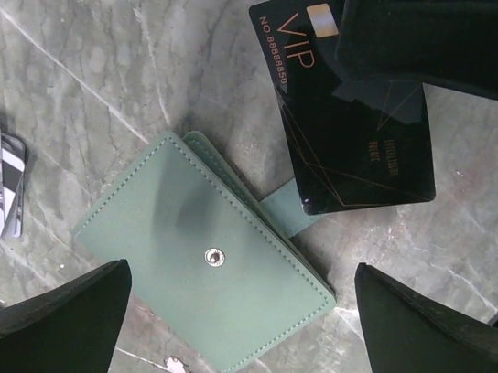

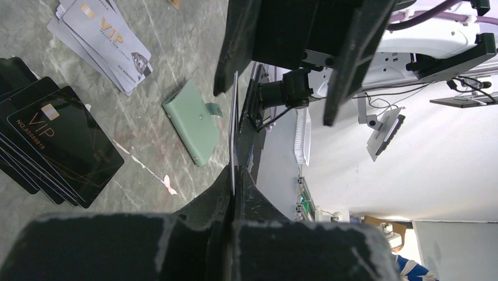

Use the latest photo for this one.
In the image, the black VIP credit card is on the left.
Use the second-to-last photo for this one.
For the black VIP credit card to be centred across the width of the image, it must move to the left.
